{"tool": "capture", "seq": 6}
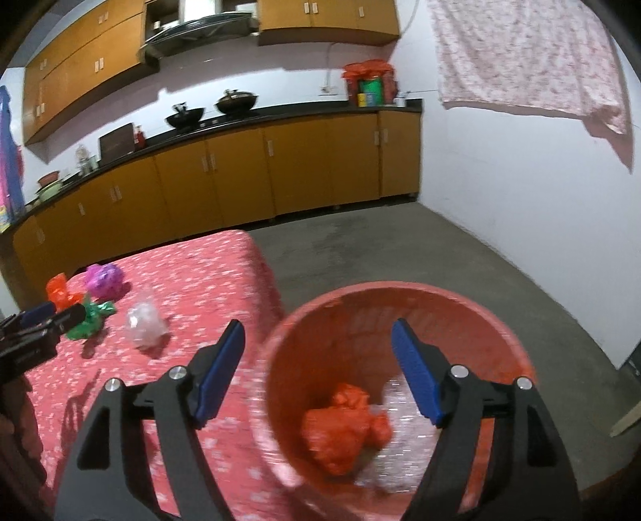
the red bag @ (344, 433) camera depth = 0.2 m
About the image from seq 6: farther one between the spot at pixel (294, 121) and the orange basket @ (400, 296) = the spot at pixel (294, 121)
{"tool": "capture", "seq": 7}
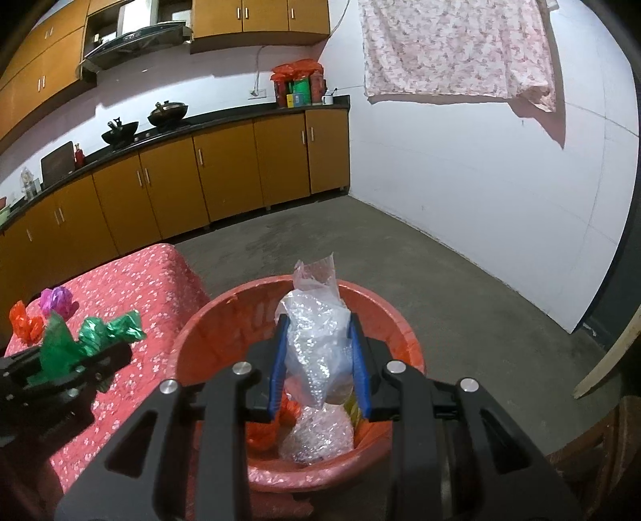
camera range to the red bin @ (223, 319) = 0.3 m
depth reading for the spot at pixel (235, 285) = 1.1 m
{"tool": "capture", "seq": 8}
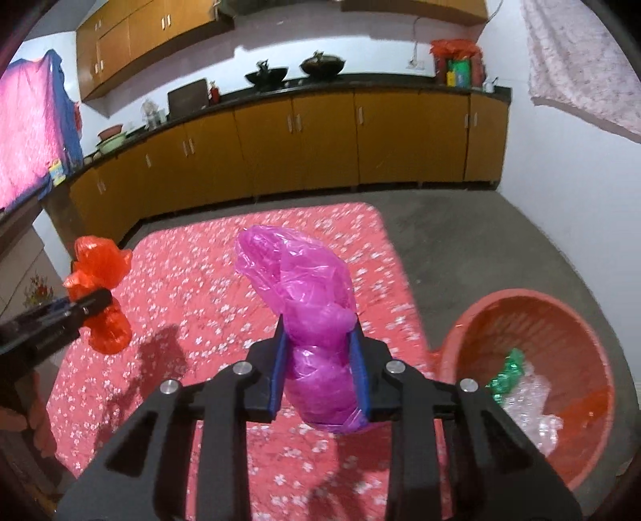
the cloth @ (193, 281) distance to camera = 0.4 m
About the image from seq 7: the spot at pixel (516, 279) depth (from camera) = 0.9 m
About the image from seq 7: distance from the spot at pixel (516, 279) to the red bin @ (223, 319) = 1.3 m
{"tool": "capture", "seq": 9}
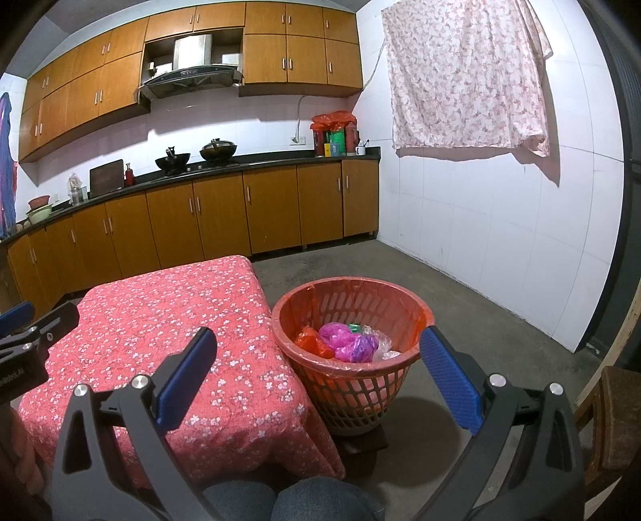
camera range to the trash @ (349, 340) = 0.4 m
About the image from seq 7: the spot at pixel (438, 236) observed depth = 1.3 m
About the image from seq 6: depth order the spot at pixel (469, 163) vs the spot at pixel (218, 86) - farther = the spot at pixel (218, 86)
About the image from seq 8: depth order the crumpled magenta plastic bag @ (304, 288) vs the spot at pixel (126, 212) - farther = the spot at pixel (126, 212)
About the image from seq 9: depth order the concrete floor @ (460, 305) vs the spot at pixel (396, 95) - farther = the spot at pixel (396, 95)
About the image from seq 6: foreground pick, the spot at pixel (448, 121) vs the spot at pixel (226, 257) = the spot at pixel (226, 257)
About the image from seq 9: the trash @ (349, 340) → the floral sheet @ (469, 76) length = 1.5 m
